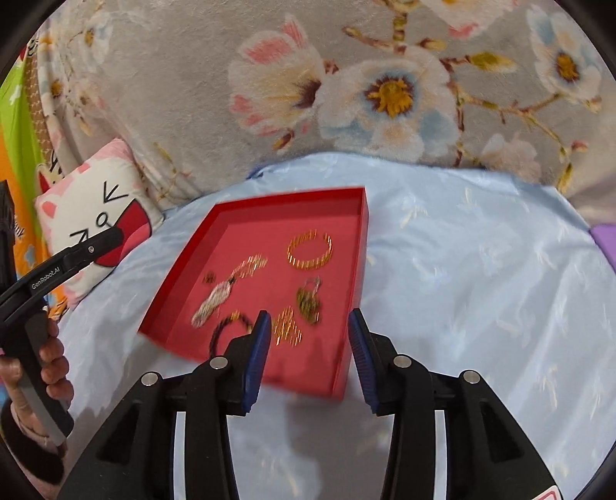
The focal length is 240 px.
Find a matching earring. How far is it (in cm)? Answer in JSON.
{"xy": [308, 304], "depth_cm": 25.2}
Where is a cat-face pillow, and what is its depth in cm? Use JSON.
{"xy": [114, 181], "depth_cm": 42.7}
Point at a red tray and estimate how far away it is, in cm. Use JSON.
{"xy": [240, 230], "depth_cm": 37.9}
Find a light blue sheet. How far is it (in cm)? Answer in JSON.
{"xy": [486, 275], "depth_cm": 21.4}
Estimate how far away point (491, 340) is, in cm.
17.1
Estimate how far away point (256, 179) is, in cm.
44.5
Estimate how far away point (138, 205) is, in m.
0.473
